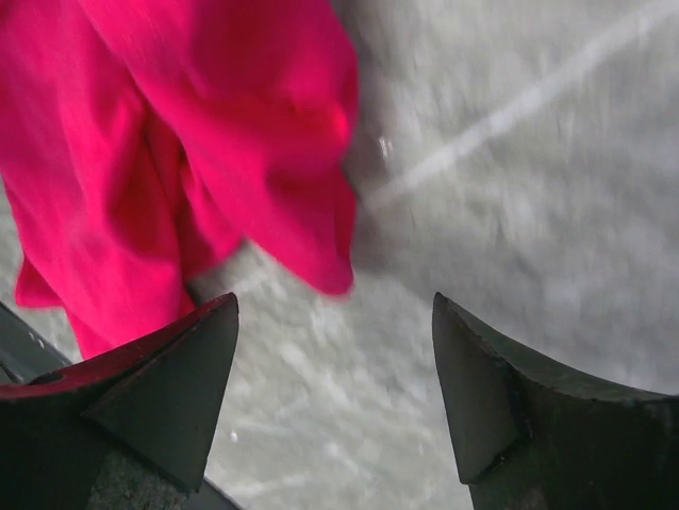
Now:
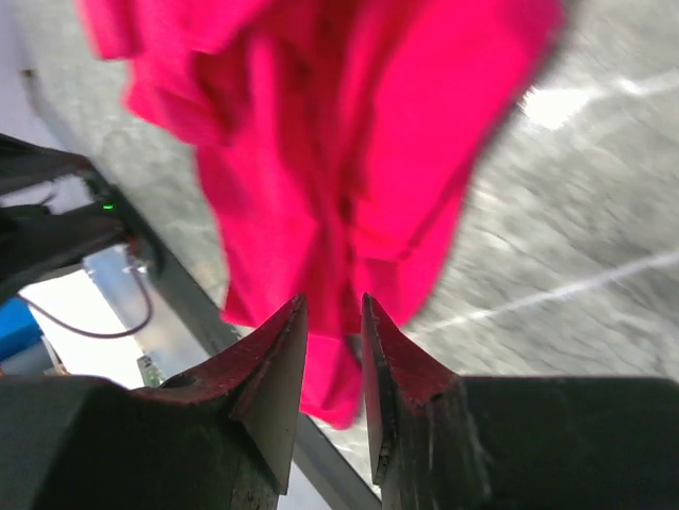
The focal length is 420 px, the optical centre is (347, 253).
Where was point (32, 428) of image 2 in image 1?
on the gripper
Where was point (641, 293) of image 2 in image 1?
[483, 160]
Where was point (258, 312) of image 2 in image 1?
[63, 283]
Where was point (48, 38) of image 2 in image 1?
out of view
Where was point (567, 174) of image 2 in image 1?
[413, 41]
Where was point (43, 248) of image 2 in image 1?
out of view
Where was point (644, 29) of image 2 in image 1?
out of view
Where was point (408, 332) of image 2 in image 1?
[256, 270]
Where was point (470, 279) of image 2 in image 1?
hidden
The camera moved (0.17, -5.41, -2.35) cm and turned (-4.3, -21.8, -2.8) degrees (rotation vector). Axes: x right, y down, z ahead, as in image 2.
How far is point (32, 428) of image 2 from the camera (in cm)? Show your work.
In image 1: it moves with the camera, so can't triangulate
Estimated depth ≈ 3.2 cm
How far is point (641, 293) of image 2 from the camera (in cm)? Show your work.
In image 1: (483, 160)
Lens distortion: small
Without the rotation = (483, 160) rotated by (4.3, 21.8, 2.8) degrees = (710, 112)
Parallax in y = 112 - 293 = -181 px
Pixels from centre = 112 - 253 = -141 px
Depth = (focal length · move down - pixels from centre · move ahead) / parallax = (420 · (-5.41) - (-141) · (-2.35)) / (-181) = (-2272.2 - 331.35) / (-181) = -2603.55 / (-181) = 14.4 cm
